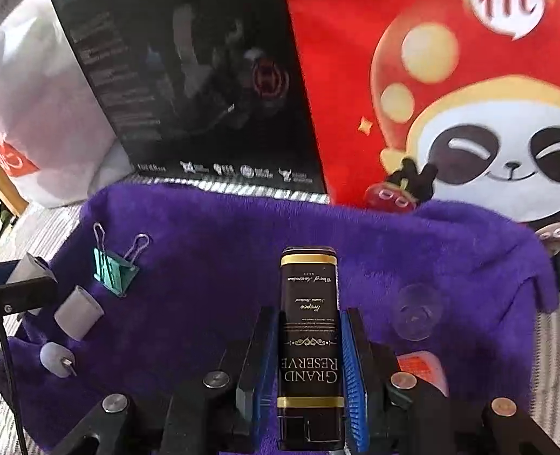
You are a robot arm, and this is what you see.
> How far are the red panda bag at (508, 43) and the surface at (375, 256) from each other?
The real-world distance between the red panda bag at (508, 43) and the surface at (375, 256) is approximately 13.6 cm.
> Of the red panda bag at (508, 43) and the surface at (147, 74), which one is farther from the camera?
Of the surface at (147, 74) and the red panda bag at (508, 43), the camera is farther from the surface at (147, 74).
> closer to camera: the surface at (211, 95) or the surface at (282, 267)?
For the surface at (211, 95) versus the surface at (282, 267), closer to the camera is the surface at (282, 267).
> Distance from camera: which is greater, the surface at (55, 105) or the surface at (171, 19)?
When the surface at (55, 105) and the surface at (171, 19) are compared by camera distance, the farther is the surface at (55, 105).
